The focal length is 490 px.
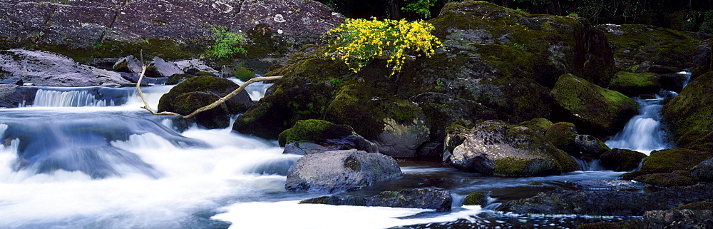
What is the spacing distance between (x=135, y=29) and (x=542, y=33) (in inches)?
737

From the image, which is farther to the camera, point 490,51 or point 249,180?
point 490,51

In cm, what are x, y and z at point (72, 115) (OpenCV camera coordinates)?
(-639, 2, 1112)

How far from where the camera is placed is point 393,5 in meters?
26.2

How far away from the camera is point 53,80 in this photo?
1656cm

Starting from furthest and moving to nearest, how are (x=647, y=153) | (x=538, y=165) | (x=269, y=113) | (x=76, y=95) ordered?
(x=76, y=95) → (x=269, y=113) → (x=647, y=153) → (x=538, y=165)

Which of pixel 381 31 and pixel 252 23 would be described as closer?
pixel 381 31

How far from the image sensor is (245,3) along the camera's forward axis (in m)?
27.2

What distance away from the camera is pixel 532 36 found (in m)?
12.6

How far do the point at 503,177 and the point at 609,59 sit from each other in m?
8.38

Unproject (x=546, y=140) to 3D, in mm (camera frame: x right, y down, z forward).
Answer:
(3303, 446, 8602)

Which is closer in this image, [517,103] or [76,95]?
[517,103]

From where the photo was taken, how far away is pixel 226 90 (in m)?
13.6

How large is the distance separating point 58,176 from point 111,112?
5795 millimetres

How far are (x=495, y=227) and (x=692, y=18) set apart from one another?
106 ft

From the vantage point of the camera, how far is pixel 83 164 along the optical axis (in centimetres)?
795

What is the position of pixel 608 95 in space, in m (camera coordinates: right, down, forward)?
(5.53, -0.41, 10.86)

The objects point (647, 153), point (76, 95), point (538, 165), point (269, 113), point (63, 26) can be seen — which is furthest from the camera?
point (63, 26)

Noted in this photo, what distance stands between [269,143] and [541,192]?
6.42m

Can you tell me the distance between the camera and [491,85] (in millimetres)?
11094

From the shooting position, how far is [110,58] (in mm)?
20781

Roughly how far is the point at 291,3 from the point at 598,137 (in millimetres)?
20076

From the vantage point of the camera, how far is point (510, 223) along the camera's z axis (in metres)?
5.00
